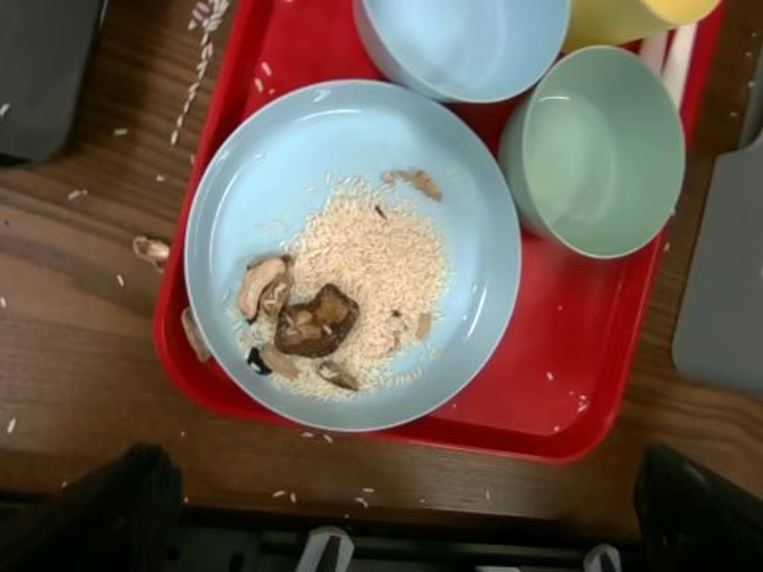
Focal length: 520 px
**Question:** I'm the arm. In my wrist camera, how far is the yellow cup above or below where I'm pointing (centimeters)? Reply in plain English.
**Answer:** Go 7.9cm up.

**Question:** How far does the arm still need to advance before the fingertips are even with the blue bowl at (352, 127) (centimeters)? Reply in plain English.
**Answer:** Approx. 22.0cm.

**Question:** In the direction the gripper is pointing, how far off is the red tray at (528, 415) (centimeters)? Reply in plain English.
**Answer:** Close to 20.1cm.

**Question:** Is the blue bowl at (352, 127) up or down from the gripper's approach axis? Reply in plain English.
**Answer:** The gripper should go up.

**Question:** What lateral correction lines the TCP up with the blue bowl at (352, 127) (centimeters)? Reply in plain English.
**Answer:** Looks like 3.0cm to the left.

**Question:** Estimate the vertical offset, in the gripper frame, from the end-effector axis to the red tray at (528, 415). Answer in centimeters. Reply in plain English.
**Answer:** It's 15.7cm down in the gripper's frame.

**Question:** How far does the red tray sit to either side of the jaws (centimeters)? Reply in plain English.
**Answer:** 8.1cm to the right.

